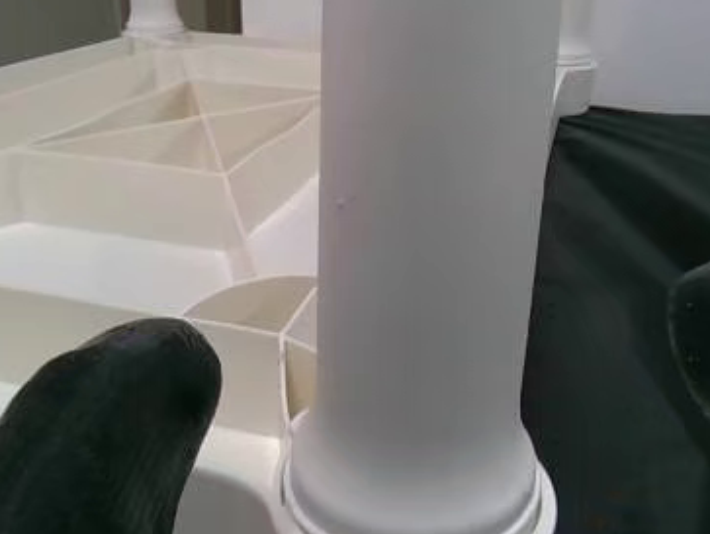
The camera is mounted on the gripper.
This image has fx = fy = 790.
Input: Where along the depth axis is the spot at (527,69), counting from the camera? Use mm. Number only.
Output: 108
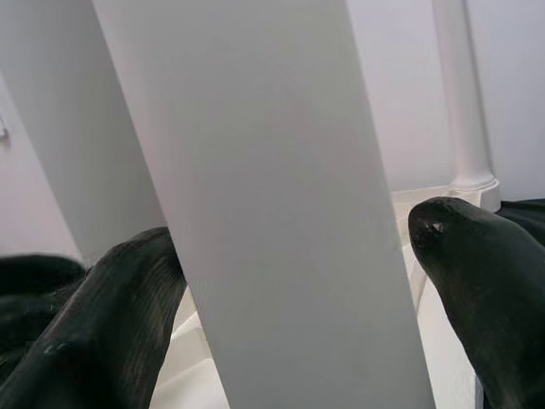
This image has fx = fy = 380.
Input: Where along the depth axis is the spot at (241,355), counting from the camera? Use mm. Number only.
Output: 72
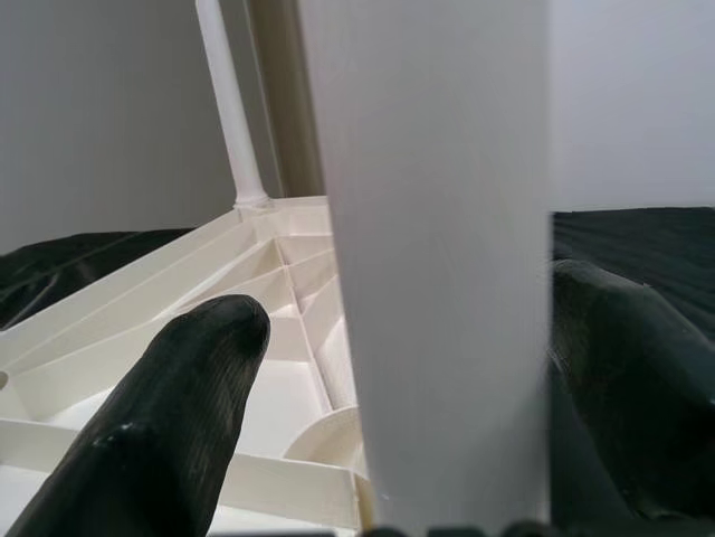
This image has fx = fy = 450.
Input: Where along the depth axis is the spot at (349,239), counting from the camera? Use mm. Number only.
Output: 73
